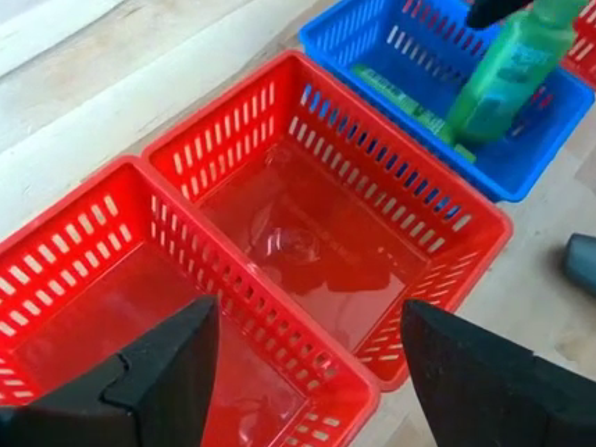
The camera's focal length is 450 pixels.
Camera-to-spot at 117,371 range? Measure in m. roughly 0.066 metres
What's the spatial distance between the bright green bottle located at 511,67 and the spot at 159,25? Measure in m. roughly 0.232 metres
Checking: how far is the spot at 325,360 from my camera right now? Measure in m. roughly 0.190 metres
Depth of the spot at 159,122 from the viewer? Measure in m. roughly 0.283 metres
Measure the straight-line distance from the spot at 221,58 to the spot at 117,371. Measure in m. roughly 0.287 metres
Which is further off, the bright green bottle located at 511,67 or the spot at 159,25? the spot at 159,25
